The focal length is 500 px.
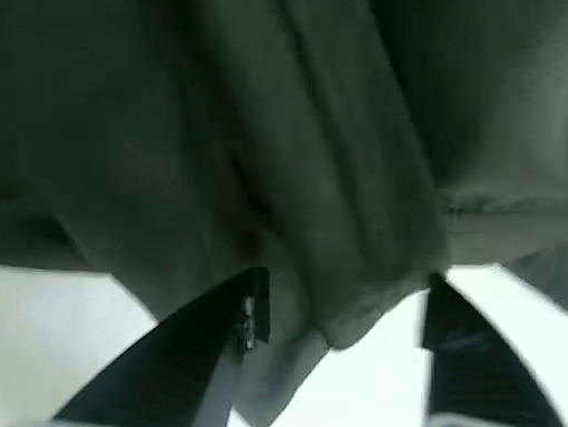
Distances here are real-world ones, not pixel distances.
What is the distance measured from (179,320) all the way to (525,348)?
4.91 inches

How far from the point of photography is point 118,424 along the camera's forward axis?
0.08 metres

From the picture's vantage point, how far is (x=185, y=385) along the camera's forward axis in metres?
0.09

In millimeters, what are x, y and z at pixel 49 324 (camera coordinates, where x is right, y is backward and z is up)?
(-82, -180, -39)

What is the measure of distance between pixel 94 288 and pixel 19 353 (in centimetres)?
4.4

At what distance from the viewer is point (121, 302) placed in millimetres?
173

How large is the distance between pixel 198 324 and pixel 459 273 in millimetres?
90

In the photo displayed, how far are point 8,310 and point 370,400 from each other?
0.13 meters

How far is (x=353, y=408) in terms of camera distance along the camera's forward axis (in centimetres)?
18.8

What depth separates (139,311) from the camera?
17.5 centimetres

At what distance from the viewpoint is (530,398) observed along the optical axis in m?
0.08

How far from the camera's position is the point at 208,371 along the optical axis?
9.3 centimetres

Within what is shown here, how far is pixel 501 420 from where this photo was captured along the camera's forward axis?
79 mm

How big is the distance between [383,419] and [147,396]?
0.13 m

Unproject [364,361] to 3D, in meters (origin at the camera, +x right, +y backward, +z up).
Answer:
(0.028, -0.178, -0.052)

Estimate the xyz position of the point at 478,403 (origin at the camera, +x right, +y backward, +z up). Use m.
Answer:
(0.032, -0.083, -0.031)

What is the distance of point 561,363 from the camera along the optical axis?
0.569 feet
